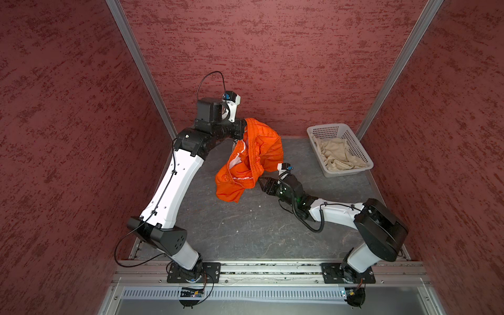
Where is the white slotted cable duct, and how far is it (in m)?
(173, 294), 0.711 m
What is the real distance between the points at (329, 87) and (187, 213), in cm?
95.7
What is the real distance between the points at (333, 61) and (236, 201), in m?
0.81
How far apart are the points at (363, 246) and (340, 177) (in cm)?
54.7
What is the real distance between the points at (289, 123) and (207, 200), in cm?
65.9
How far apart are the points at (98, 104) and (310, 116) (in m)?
0.99
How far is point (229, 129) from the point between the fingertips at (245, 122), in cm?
12.7
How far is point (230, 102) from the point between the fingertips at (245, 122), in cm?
12.8
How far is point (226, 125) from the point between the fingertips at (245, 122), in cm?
13.4
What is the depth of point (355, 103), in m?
1.07
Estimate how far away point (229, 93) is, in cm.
58.5
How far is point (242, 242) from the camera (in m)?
0.83
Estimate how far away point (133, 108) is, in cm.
86.3
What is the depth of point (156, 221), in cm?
41.3
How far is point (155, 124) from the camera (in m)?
1.04
